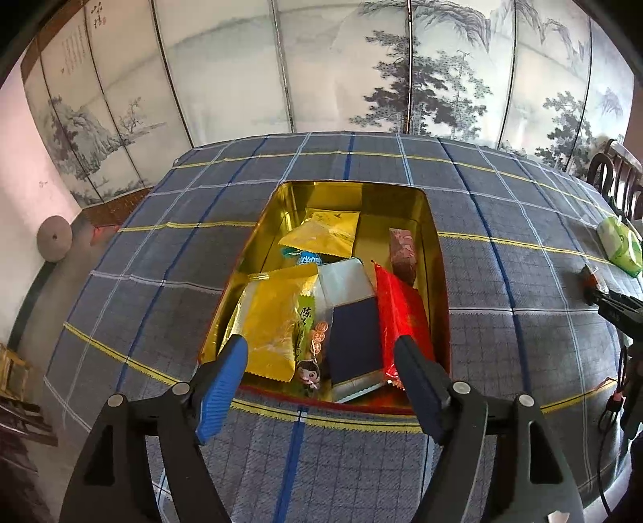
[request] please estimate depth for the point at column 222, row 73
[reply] 71.2 centimeters
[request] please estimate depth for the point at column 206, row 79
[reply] 72.0 centimeters
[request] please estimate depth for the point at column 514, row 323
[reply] 19.5 centimeters
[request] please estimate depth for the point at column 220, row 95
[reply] 79.3 centimeters
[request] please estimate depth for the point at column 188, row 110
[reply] 82.4 centimeters
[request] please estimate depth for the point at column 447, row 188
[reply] 34.4 centimeters
